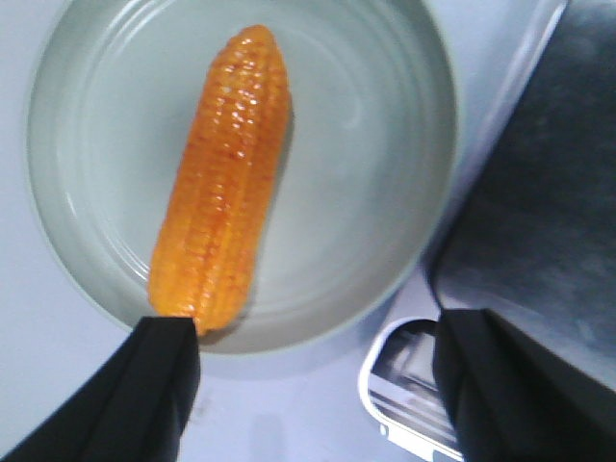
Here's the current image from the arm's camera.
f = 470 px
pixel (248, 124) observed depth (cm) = 19
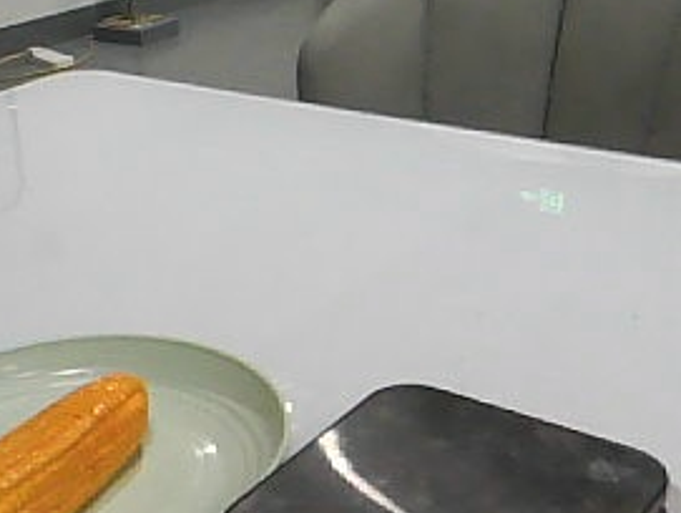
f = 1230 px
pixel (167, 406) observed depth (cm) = 61
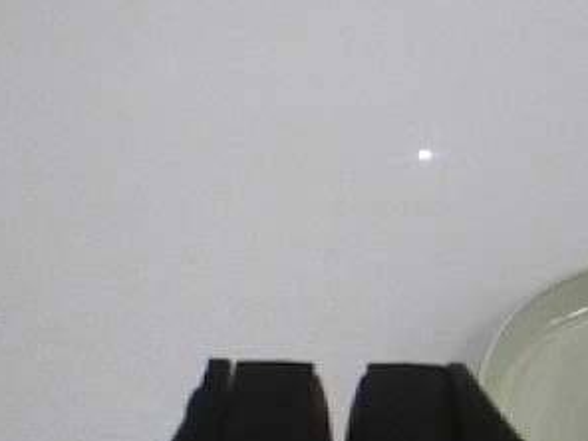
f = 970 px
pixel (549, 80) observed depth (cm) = 62
